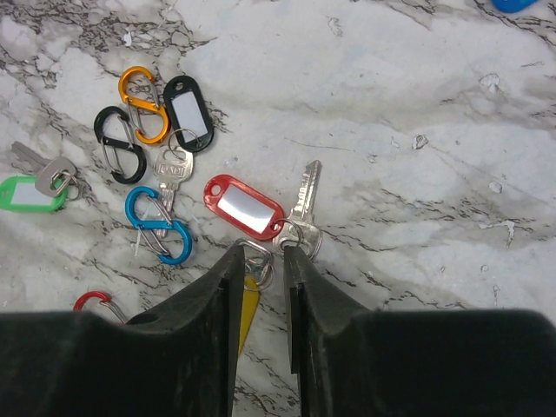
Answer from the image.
> In a straight line, how far is the blue S-shaped carabiner at pixel [145, 225] from the fingertips?
1) 0.08 m 2) 0.04 m 3) 0.17 m
1)
> Is 0.03 m more than the distance from the fingertips to the yellow tag at pixel [252, 304]?
1) No 2) Yes
1)
> Is the green tag at pixel [20, 195] left or right of the robot hand?
1) left 2) right
1)
> Need depth of the green tag at pixel [20, 195] from the camera.
1) 0.40 m 2) 0.21 m 3) 0.11 m 4) 0.76 m
2)
